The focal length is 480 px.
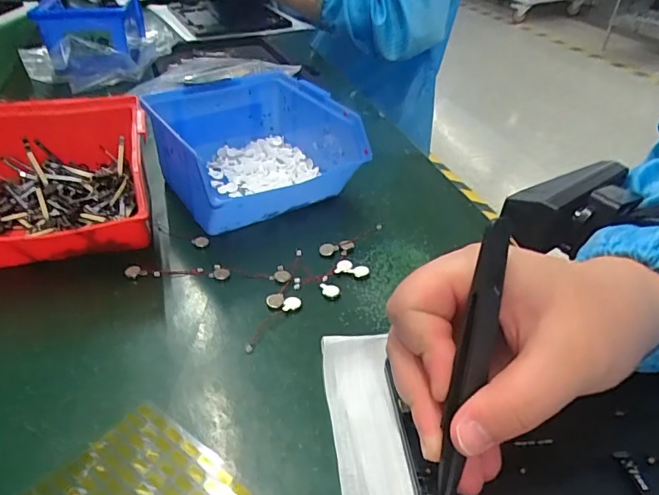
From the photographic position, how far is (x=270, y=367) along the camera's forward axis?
23.8 centimetres

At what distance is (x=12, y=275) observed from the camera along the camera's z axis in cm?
28.5

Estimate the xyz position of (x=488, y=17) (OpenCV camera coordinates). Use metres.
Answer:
(0.784, -1.133, 2.508)

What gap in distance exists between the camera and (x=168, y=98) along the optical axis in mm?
358

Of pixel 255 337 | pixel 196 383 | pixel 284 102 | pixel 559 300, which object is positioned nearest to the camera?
pixel 559 300

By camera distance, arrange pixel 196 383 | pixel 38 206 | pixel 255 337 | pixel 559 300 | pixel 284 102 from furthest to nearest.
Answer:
1. pixel 284 102
2. pixel 38 206
3. pixel 255 337
4. pixel 196 383
5. pixel 559 300

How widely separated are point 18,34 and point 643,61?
2.31 m

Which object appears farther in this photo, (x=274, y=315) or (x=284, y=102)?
(x=284, y=102)

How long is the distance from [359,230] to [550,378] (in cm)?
18.9

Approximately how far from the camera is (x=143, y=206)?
0.882 feet

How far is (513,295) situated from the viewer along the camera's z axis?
18.4 centimetres

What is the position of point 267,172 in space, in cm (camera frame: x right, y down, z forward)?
(-5.1, -6.0, 39.0)

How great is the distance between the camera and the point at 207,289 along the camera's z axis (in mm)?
281

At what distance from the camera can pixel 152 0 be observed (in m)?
0.84

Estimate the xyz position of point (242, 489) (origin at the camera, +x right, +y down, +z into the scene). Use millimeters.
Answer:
(-35, 97, 186)

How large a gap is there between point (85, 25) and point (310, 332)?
1.579 feet

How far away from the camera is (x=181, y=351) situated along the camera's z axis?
244mm

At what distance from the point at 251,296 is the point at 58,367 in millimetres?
106

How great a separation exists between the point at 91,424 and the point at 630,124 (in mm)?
2290

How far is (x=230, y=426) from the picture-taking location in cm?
20.9

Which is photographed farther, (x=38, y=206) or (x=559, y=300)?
(x=38, y=206)

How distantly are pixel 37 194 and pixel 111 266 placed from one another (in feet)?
0.27

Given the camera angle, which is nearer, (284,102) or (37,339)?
(37,339)
